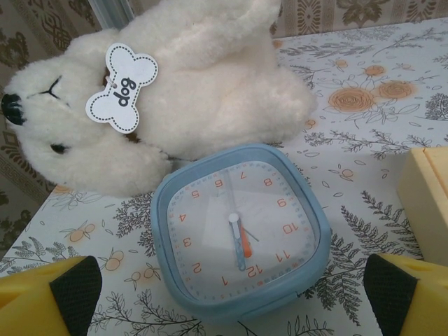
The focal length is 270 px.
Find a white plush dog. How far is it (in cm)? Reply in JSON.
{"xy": [211, 84], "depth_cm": 18.0}
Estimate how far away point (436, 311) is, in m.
0.063
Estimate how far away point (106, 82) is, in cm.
18.9
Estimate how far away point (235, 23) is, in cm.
15.3
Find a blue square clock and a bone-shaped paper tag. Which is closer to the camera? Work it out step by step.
Blue square clock: at (238, 232), depth ≈ 15.0 cm
Bone-shaped paper tag: at (120, 87), depth ≈ 17.6 cm
Comparison: 15.0 < 17.6
Answer: blue square clock
